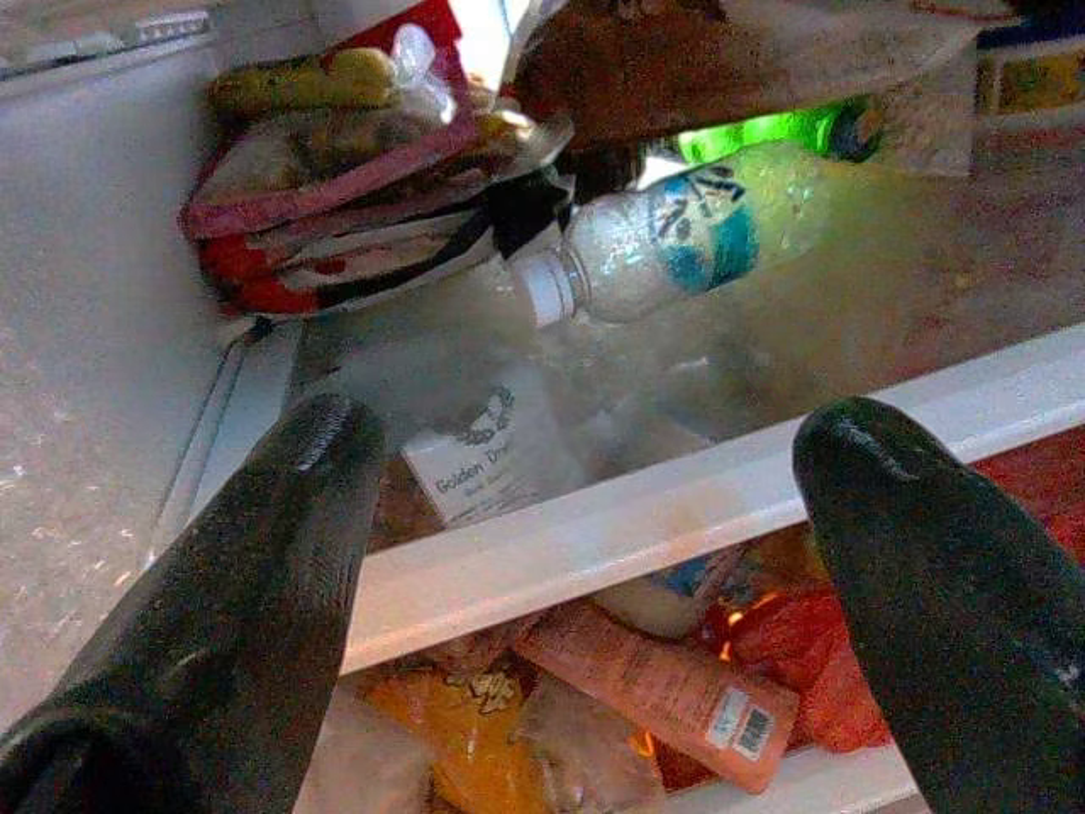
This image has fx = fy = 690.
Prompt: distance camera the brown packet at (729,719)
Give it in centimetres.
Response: The camera is 30.6 centimetres from the brown packet at (729,719).

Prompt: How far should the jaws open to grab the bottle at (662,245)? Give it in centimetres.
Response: 4.6 centimetres, roughly.

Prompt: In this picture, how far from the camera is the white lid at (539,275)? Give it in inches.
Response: 9.9 inches, roughly.

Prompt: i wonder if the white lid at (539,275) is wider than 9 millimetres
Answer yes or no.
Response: yes

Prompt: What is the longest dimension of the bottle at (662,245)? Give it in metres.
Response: Looks like 0.126 metres.

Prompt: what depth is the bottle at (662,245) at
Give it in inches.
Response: Approximately 10.4 inches.

